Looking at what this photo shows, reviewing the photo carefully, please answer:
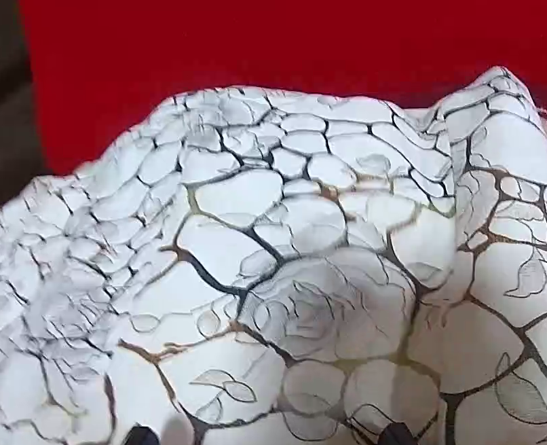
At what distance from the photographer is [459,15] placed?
0.30 m

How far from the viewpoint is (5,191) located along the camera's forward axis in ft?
1.48

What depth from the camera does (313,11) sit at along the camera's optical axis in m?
0.31

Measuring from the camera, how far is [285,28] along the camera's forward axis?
312mm

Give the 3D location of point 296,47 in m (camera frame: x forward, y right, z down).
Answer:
(0.314, 0.019, -0.141)

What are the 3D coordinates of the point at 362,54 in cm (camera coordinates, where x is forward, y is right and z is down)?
(31.5, 7.0, -13.9)

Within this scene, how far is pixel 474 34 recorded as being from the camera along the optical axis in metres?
0.30

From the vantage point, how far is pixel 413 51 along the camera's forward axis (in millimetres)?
314

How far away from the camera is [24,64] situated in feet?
1.37

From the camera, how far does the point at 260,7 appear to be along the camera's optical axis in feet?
1.02

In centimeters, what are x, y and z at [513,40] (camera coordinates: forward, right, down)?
(29.5, 20.2, -17.0)

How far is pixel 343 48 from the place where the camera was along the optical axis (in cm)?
31.4
